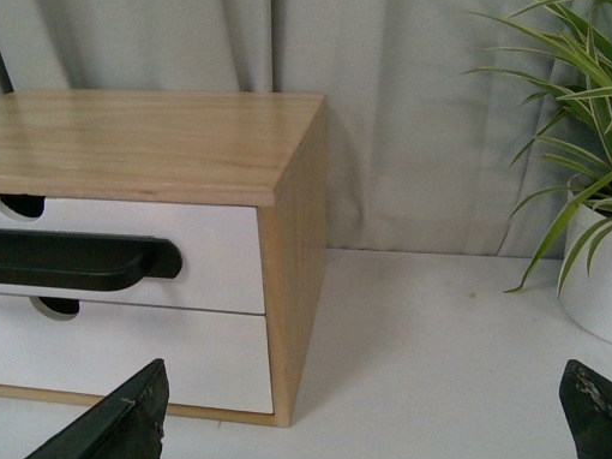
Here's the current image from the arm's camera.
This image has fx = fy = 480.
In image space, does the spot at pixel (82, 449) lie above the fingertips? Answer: No.
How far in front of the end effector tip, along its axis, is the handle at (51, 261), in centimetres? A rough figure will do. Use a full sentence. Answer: The fingertips would come level with the handle at (51, 261) after a forward move of 18 centimetres.
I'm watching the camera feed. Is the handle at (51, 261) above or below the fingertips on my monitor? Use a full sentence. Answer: The handle at (51, 261) appears above the fingertips in the picture.
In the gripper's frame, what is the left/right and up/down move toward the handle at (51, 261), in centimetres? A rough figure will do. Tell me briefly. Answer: Shift 17 centimetres left and 8 centimetres down.
